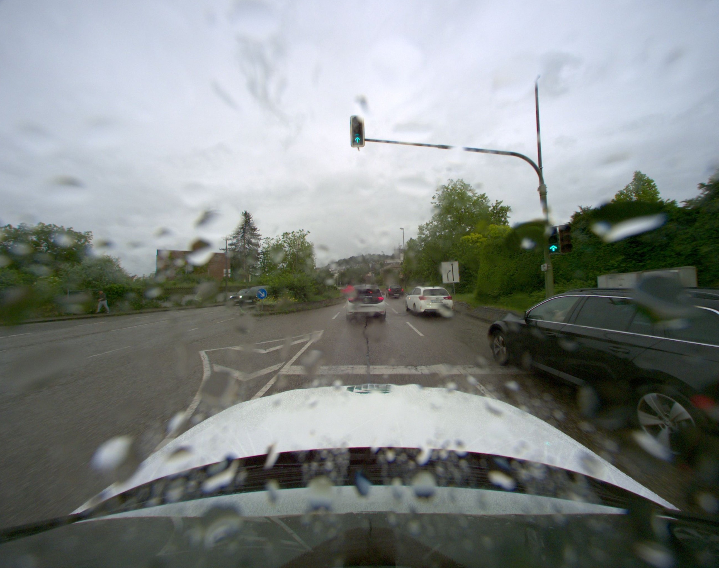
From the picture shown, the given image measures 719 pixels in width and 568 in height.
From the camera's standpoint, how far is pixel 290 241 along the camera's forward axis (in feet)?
223

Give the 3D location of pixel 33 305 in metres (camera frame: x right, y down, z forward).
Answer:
(-21.80, 1.43, 18.51)

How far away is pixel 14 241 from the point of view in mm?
43697

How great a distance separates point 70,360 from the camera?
19.6 ft

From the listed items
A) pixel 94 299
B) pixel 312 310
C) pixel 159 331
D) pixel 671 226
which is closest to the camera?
pixel 671 226

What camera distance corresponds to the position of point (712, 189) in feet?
20.5

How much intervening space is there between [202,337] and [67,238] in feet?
210

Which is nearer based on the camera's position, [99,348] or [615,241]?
[99,348]

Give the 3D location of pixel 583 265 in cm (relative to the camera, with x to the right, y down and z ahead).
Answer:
(770, -64, 914)

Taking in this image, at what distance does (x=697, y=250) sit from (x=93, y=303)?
31.2 m

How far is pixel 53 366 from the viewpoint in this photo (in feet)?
18.1

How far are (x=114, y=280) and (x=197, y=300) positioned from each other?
6.40 m

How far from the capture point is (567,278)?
977cm

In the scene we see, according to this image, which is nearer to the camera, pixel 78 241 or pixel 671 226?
pixel 671 226

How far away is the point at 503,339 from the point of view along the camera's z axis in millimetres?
4984

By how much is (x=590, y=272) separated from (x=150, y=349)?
512 inches

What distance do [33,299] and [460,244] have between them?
31293 mm

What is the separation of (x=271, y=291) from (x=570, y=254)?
1547 centimetres

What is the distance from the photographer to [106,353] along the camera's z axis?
6.52 metres

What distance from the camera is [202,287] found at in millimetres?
27702

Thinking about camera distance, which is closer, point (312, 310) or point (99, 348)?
point (99, 348)

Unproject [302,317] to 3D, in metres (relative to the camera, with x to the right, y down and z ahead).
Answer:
(-2.68, 1.56, 12.83)

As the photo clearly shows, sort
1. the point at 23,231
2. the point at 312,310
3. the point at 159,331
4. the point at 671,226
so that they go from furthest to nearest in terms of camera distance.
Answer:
the point at 23,231 > the point at 312,310 > the point at 159,331 > the point at 671,226
